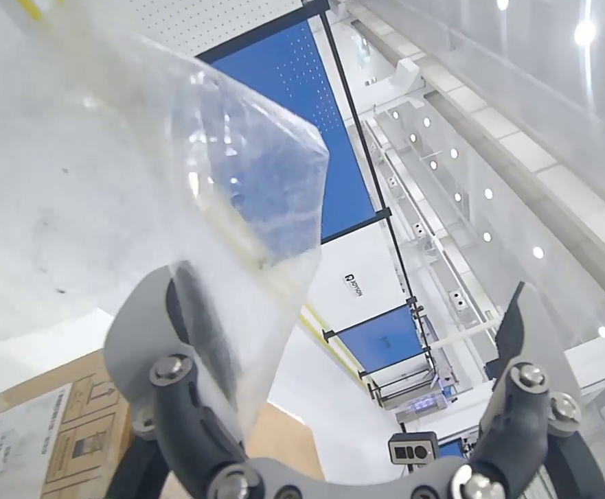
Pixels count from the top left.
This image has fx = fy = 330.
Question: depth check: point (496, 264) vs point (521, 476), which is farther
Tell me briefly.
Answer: Point (496, 264) is farther.

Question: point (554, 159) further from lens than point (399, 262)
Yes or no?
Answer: Yes.

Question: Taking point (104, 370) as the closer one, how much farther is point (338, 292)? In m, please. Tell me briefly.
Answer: 3.07 metres farther.

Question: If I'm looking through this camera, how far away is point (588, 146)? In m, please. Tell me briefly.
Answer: Its depth is about 4.08 metres.

